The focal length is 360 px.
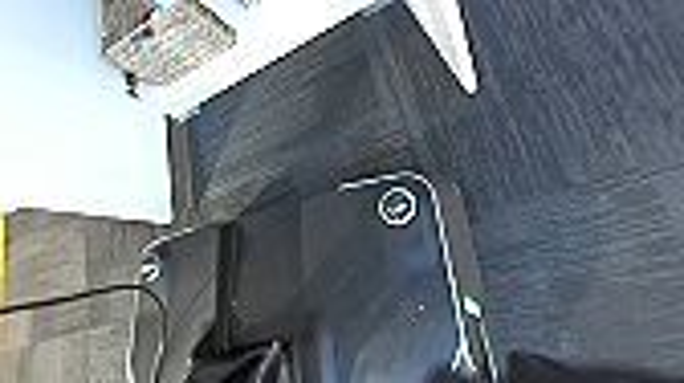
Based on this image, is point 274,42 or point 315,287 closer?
point 315,287

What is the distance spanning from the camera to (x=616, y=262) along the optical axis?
621 millimetres

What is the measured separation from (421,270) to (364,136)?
0.467m

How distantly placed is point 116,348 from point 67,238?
511 millimetres

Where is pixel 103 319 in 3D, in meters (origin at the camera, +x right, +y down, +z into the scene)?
(-0.776, 0.425, 1.200)

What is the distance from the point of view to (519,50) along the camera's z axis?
759 millimetres

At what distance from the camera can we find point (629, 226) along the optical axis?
0.623m

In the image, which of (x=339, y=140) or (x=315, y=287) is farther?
(x=339, y=140)

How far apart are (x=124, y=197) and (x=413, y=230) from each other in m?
0.788

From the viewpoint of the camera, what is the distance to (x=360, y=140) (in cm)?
88.8

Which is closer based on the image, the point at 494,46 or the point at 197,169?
the point at 494,46

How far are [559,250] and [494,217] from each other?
126 mm

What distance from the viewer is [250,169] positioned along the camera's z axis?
1.023 m

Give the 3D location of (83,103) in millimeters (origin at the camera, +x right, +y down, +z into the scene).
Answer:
(-623, -227, 885)

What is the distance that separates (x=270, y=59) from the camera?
1058mm

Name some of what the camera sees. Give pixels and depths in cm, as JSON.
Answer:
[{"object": "basket", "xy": [164, 46], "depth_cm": 97.0}]

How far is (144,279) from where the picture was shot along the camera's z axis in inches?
29.32

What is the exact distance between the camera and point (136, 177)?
985 mm
